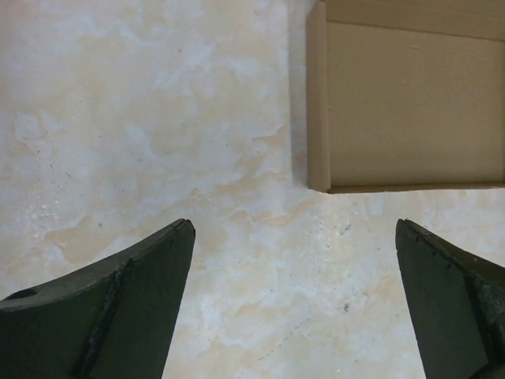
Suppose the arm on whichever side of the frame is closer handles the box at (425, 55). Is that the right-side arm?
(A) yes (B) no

A

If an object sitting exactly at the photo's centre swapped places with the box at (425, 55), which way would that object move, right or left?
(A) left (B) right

B

